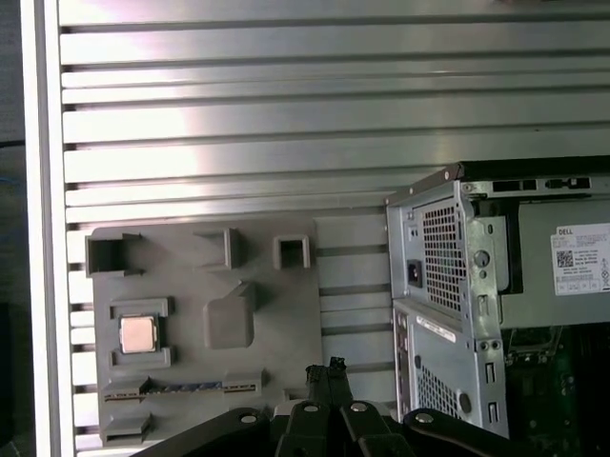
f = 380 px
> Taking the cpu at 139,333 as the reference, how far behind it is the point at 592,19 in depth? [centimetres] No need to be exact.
Roughly 6 centimeters.
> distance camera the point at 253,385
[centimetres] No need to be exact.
Roughly 35 centimeters.
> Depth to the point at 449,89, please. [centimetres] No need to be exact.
Roughly 40 centimeters.
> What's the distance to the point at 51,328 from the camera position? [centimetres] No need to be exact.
Roughly 37 centimeters.
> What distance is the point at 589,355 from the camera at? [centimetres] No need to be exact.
Roughly 37 centimeters.
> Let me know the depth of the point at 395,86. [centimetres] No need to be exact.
Roughly 39 centimeters.
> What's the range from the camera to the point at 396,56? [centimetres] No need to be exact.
Roughly 39 centimeters.
